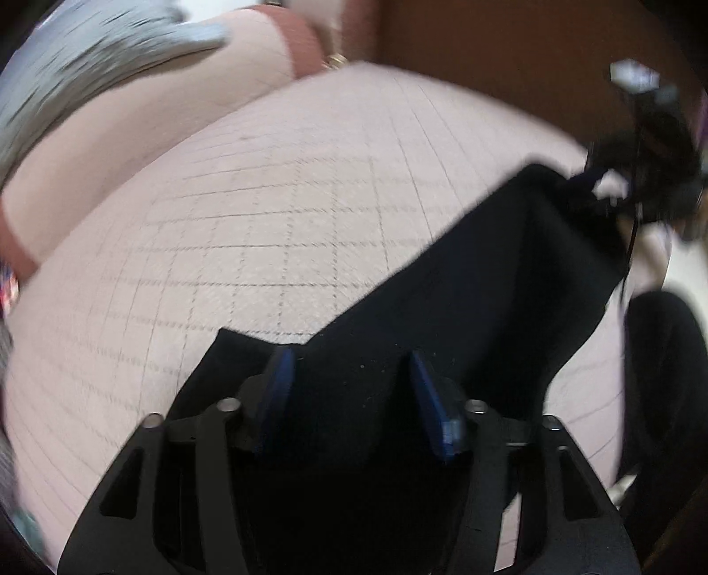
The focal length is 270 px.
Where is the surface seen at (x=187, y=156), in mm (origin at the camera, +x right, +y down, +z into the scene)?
(-219, -179, 287)

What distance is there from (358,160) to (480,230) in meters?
0.132

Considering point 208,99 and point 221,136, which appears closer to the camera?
point 221,136

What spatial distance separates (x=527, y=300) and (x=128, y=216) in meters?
0.395

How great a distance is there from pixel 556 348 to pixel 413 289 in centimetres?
9.2

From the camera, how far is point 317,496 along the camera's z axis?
3.71 inches

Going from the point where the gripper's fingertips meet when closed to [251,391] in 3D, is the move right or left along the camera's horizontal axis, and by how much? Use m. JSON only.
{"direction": "left", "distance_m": 0.033}

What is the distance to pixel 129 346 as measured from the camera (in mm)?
155

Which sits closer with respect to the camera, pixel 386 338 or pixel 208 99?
pixel 386 338

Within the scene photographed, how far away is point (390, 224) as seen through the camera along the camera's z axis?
0.634ft

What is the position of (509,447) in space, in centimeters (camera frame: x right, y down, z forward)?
(4.7, 4.6, 6.0)

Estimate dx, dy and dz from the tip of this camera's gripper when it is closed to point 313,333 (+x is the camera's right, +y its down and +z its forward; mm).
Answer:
(-21, -10, 26)

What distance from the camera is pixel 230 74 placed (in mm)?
333

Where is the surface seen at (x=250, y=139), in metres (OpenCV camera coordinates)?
(-0.122, -0.184, 0.280)

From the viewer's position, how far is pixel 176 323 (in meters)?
0.164

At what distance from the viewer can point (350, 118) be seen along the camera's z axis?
0.286 meters

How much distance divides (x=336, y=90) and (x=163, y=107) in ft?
0.965

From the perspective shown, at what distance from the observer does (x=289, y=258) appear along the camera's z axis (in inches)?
7.27

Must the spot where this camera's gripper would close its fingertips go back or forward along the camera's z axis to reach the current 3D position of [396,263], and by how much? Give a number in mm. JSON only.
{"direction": "forward", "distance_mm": 46}

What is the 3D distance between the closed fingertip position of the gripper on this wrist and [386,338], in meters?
0.022

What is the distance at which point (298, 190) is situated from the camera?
220mm

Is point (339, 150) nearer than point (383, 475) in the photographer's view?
No

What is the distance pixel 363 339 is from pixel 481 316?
67mm

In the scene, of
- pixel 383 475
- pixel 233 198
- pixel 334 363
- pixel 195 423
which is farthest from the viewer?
pixel 233 198

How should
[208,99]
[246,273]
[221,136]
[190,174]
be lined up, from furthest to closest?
[208,99] → [221,136] → [190,174] → [246,273]

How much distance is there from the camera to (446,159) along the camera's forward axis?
0.233 meters

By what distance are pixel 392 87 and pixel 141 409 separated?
0.514 meters
